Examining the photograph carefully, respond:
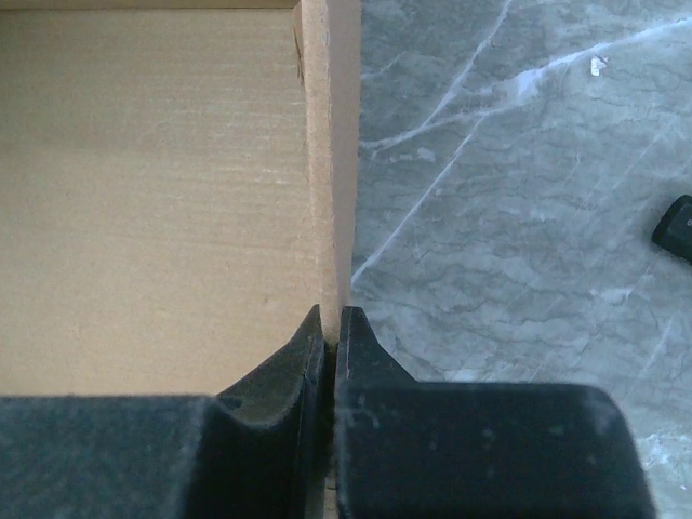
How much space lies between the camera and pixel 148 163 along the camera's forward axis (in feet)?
0.620

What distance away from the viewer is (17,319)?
21.5cm

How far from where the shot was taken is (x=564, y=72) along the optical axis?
0.211 metres

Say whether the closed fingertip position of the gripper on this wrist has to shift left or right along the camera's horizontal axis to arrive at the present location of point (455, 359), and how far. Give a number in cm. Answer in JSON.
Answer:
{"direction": "right", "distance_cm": 5.3}

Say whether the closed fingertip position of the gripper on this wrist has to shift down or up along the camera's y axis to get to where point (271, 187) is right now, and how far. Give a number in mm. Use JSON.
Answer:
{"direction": "up", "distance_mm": 46}

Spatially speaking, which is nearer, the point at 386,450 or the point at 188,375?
the point at 386,450

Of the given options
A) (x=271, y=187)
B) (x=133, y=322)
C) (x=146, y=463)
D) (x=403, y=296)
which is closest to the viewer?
(x=146, y=463)

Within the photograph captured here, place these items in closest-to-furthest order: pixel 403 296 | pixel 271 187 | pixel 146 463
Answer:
pixel 146 463 → pixel 271 187 → pixel 403 296

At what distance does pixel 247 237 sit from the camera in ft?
0.612

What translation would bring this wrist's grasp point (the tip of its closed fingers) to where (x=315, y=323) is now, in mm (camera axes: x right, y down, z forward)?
(-6, -1, -28)

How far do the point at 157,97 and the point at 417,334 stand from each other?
151 millimetres

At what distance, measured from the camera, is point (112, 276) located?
200 mm

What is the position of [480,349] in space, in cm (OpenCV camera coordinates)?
(6.3, 4.2, 21.6)

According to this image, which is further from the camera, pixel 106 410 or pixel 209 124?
pixel 209 124

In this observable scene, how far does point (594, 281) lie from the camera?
20.7 cm

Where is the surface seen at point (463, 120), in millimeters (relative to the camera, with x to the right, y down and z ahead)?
(56, -66, 220)

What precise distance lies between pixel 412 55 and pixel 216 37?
9.5 cm

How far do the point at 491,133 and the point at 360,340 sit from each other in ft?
0.490

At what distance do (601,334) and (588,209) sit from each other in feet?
0.186

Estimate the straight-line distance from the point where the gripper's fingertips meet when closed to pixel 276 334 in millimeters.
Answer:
51

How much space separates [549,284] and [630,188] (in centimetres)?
5.6

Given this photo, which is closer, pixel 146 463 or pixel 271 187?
pixel 146 463

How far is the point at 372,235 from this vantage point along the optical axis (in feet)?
0.744

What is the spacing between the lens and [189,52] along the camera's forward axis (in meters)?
0.182

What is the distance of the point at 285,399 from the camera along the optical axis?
2.92 inches

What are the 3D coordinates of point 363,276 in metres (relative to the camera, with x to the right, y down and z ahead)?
(0.009, 0.008, 0.227)

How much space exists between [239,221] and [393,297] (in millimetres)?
82
